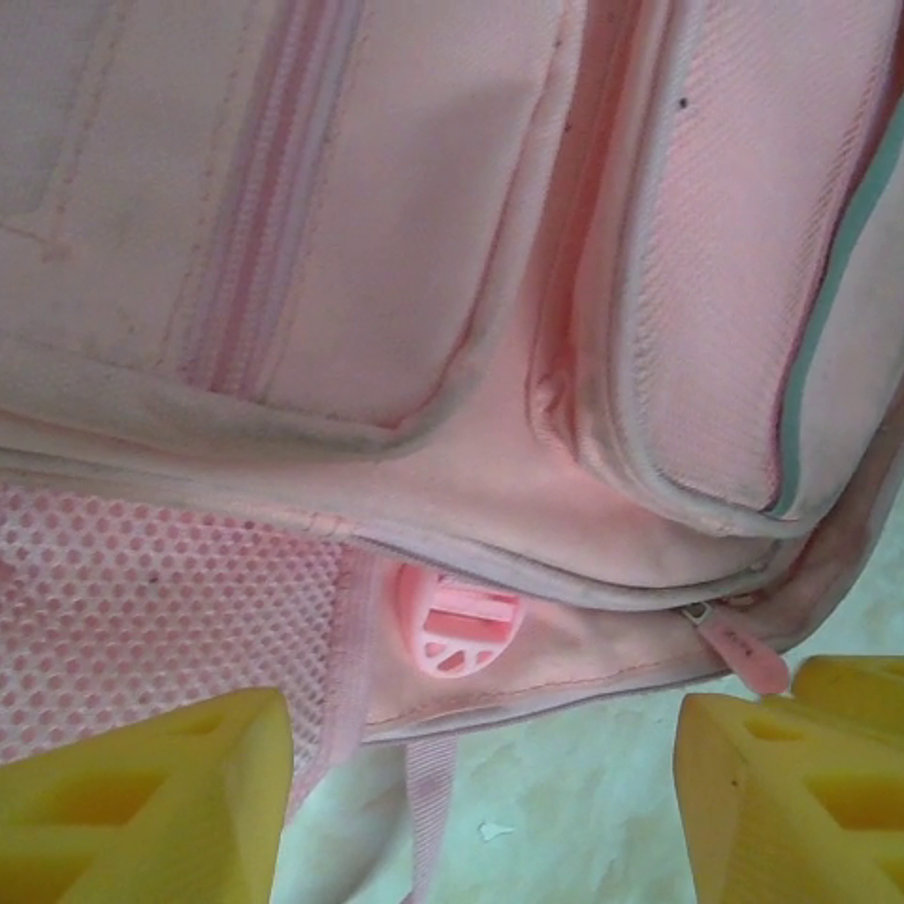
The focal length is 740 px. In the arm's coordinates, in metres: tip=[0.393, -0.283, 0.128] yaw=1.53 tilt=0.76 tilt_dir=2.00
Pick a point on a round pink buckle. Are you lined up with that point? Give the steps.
Round pink buckle: at (454, 622)
Spot straight below the gripper: (281, 607)
Error right in the image ≈ 0.048 m
Error up in the image ≈ -0.016 m
Image right, in the arm's axes = (cos(yaw), sin(yaw)) = (cos(1.53), sin(1.53)) = (0.041, 0.999)
Image up, in the arm's axes = (-sin(yaw), cos(yaw)) = (-0.999, 0.041)
Move = error right × image right + error up × image up = 0.048 × (0.041, 0.999) + (-0.016) × (-0.999, 0.041) = (0.018, 0.047) m
New position = tip + move = (0.393, -0.283) + (0.018, 0.047) = (0.411, -0.236) m
Length of the move = √(0.018² + 0.047²) = 0.050 m
Lined up (within 0.02 m)? 0.050 ≥ 0.02, so no
